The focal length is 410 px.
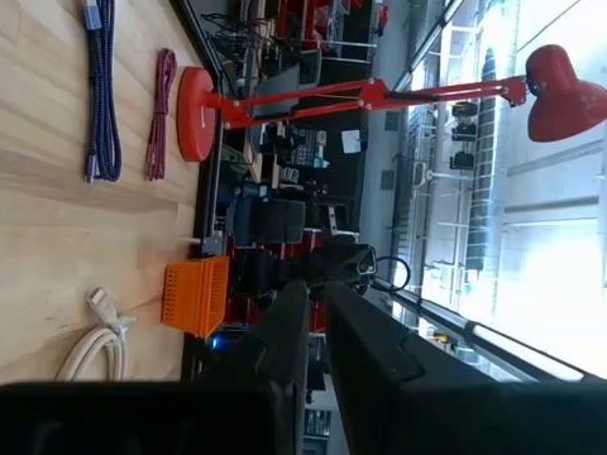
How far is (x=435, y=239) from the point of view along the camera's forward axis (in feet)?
15.071

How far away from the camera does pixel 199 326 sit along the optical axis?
588 millimetres

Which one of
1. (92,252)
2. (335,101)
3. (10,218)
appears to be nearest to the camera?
(10,218)

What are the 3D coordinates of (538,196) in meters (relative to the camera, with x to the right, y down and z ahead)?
(1.966, -0.260, 3.540)

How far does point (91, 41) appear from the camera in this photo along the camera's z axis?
1.079 ft

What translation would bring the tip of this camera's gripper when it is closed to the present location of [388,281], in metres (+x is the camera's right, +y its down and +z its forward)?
(0.934, 0.578, 4.494)

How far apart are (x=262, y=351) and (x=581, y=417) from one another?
0.043m

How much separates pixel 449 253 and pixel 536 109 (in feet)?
13.503

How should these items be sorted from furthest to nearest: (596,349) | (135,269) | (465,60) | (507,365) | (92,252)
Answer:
1. (465,60)
2. (507,365)
3. (596,349)
4. (135,269)
5. (92,252)

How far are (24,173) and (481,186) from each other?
176.62 inches

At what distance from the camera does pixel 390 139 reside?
4788 millimetres

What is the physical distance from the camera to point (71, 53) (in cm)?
31.0

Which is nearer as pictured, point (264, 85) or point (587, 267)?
point (264, 85)

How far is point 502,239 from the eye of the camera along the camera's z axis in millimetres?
3865

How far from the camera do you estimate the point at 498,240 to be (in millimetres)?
4035

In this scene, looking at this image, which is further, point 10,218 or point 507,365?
point 507,365

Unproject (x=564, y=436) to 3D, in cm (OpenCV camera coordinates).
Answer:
(2.4, 1.9, 3.8)

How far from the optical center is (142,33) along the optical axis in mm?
442

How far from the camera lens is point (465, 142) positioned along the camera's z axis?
4621 millimetres

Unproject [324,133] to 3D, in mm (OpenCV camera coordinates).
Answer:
(235, -1100, 4822)

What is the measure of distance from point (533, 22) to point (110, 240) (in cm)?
441.8

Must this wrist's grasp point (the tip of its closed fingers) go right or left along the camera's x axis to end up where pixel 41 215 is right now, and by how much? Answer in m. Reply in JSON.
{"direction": "left", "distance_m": 0.197}

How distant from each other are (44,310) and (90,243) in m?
0.081

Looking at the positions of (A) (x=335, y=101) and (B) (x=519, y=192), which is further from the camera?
(B) (x=519, y=192)

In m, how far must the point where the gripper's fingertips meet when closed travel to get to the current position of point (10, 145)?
0.249

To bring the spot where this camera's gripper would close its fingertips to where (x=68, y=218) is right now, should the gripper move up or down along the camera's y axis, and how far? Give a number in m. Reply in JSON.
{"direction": "up", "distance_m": 0.028}

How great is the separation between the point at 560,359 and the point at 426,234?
2.044 m
